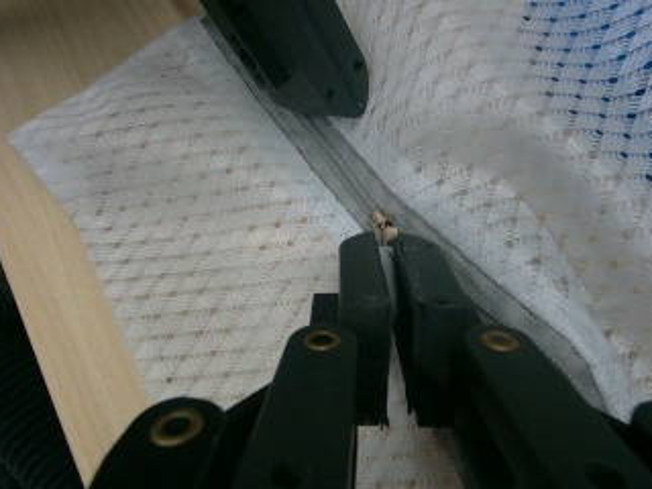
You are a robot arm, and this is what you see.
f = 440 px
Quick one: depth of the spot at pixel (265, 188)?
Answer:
12.6 cm
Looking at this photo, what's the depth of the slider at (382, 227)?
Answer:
10.0 cm
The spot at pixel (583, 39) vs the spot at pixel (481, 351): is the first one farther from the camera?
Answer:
Yes
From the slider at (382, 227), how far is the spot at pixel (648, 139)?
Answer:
7.0 cm
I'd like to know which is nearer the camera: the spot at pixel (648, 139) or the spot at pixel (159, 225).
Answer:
The spot at pixel (648, 139)
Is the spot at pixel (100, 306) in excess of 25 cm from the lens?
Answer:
No
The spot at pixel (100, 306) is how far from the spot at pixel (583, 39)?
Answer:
15.5 cm
